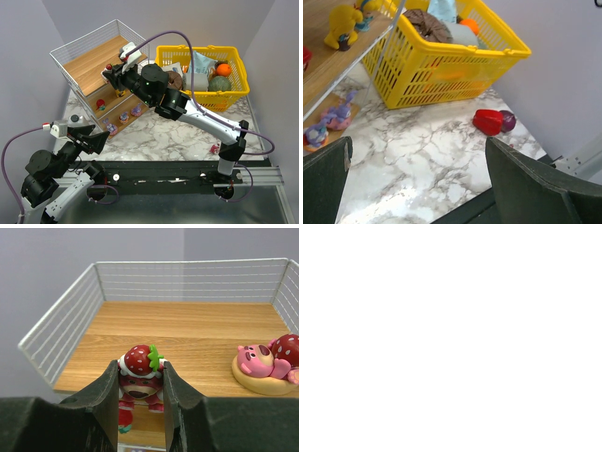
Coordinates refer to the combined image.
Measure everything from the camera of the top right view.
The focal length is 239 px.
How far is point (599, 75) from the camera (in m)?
0.739
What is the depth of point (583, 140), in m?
0.795
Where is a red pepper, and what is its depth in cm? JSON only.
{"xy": [488, 122], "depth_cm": 72.8}
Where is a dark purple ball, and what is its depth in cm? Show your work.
Pixel: (506, 119)
Endpoints: (507, 110), (509, 131)
Span in the image = sqrt((509 - 507)^2 + (131 - 110)^2) = 21 px
True span: about 6.9 cm
Depth = focal length * true span / span in the image = 239 * 6.9 / 21 = 78.5 cm
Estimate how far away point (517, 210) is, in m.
0.098
